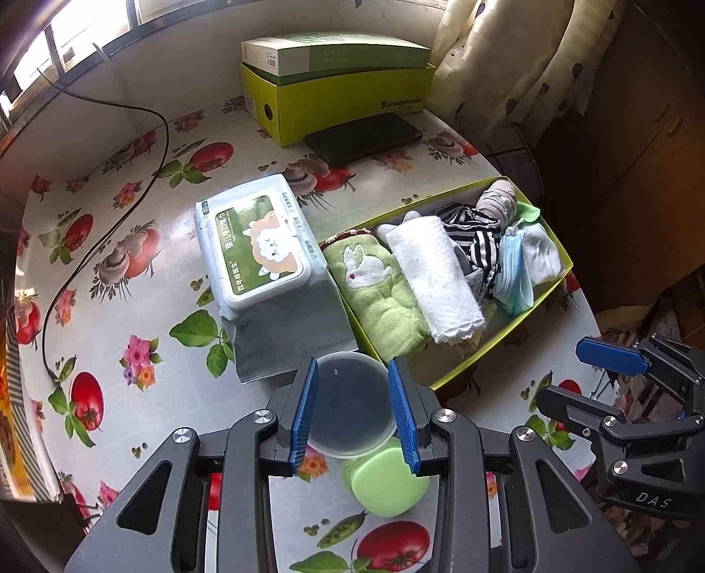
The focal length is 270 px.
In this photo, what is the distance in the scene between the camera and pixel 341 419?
16.1 cm

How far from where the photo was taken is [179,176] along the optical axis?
0.956 feet

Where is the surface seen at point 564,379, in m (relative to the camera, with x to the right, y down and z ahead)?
(0.256, 0.100, 0.239)

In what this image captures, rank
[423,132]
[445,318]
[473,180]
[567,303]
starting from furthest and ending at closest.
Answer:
[423,132] → [473,180] → [567,303] → [445,318]

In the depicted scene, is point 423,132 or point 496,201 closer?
point 496,201

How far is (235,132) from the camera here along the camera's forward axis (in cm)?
33.1

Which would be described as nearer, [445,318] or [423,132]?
[445,318]

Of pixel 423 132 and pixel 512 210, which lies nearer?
pixel 512 210

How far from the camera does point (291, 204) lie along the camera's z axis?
212mm

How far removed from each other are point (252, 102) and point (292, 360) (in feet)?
1.23

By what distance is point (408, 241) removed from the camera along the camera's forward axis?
208 mm

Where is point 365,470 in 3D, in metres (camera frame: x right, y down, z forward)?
(0.009, 0.110, 0.145)

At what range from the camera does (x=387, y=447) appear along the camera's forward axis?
155 mm

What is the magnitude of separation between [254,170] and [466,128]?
43.2 cm

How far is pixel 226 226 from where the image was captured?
0.631ft

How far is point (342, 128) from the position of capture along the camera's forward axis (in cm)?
33.4

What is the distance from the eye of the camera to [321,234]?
0.27m

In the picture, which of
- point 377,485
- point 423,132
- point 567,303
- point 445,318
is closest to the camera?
point 377,485

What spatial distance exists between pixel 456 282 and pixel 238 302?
15.3 cm

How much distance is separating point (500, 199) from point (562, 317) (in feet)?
0.56

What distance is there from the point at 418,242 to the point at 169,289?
243 millimetres

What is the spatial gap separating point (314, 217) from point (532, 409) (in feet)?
1.04

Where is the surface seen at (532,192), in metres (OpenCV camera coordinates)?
(0.531, -0.301, 0.618)
